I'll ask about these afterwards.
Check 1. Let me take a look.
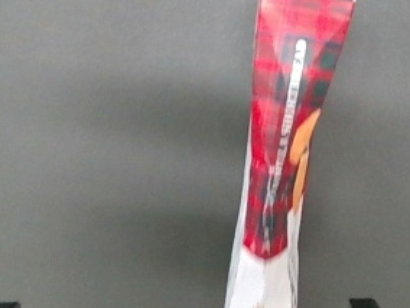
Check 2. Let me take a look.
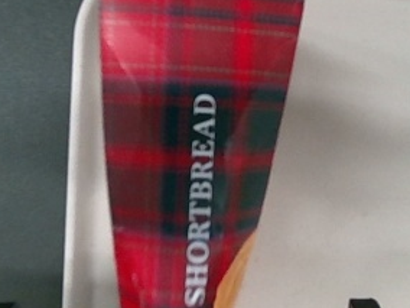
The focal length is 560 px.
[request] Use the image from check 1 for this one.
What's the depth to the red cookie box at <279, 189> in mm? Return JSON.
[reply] {"answer_mm": 258}
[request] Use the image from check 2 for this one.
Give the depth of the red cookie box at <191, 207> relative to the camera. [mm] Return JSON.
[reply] {"answer_mm": 108}
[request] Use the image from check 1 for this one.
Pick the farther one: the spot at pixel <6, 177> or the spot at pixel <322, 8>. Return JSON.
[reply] {"answer": "spot at pixel <6, 177>"}
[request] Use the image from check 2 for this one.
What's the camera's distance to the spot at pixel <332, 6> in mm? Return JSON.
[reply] {"answer_mm": 214}
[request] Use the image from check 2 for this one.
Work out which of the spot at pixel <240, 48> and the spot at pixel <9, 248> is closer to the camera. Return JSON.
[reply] {"answer": "spot at pixel <240, 48>"}
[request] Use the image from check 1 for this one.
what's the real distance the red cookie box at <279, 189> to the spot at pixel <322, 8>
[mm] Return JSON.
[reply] {"answer_mm": 84}
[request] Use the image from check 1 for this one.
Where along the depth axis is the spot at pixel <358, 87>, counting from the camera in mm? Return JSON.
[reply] {"answer_mm": 342}
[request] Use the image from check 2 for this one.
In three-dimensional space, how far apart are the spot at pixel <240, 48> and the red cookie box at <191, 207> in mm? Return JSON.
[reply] {"answer_mm": 31}
